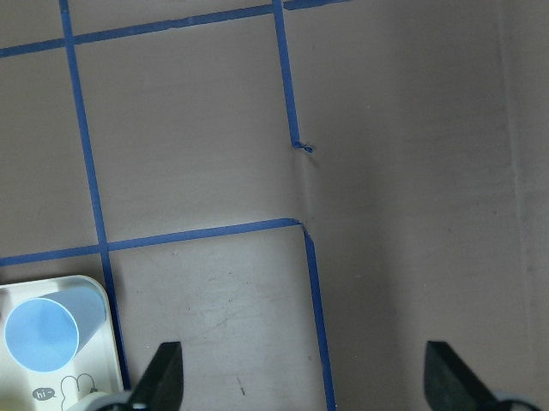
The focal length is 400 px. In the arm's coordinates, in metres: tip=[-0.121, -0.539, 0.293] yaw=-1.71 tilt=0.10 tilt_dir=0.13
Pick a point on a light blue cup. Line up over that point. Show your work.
Light blue cup: at (50, 325)
Spot straight below the gripper: (296, 252)
Error right in the image ≈ -0.279 m
Error up in the image ≈ -0.076 m
Image right, in the arm's axes = (cos(yaw), sin(yaw)) = (cos(-1.71), sin(-1.71)) = (-0.139, -0.990)
Image up, in the arm's axes = (-sin(yaw), cos(yaw)) = (0.990, -0.139)
Move = error right × image right + error up × image up = -0.279 × (-0.139, -0.990) + (-0.076) × (0.990, -0.139) = (-0.036, 0.287) m
Goal = tip + move = (-0.121, -0.539) + (-0.036, 0.287) = (-0.157, -0.252) m
Length of the move = √((-0.036)² + 0.287²) = 0.289 m
Lined up before the move (within 0.02 m)? 0.289 ≥ 0.02, so no
